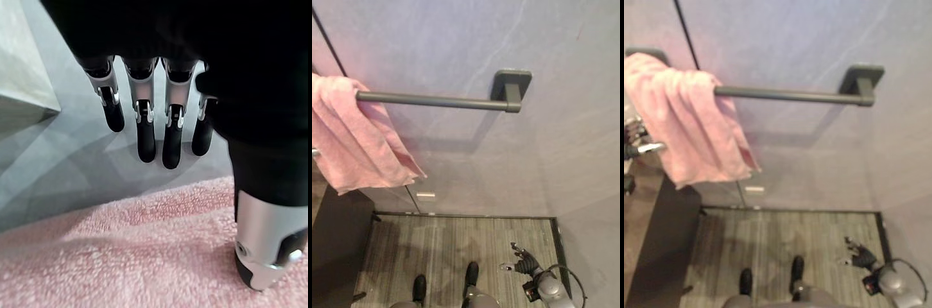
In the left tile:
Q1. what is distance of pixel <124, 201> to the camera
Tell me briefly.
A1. Roughly 13.9 centimeters.

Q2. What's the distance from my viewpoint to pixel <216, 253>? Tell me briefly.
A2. 9.9 centimeters from the camera.

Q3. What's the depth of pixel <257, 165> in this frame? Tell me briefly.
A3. 6.4 centimeters.

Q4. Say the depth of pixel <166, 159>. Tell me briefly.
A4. That's 16.3 centimeters.

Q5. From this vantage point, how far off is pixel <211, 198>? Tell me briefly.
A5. Maybe 12.5 centimeters.

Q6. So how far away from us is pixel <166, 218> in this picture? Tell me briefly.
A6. 12.3 centimeters, roughly.

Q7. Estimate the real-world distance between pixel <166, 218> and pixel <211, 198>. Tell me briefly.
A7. Close to 3.2 centimeters.

